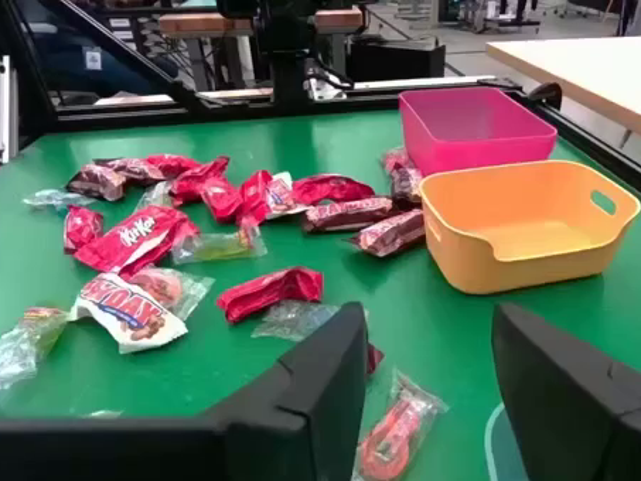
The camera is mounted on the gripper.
Q: How far left or right of the fingertips is the red wrapper at [293, 283]?
A: left: 8cm
Q: Determine whether the orange tray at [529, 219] is positioned to the right of the gripper in the frame. Return a boolean.
A: true
Q: how far in front of the tool tip is the red wrapper at [293, 283], along the approach
A: approximately 21cm
Q: How far in front of the tool tip does the orange tray sit along the tool axis, ignoring sideways offset?
A: approximately 31cm
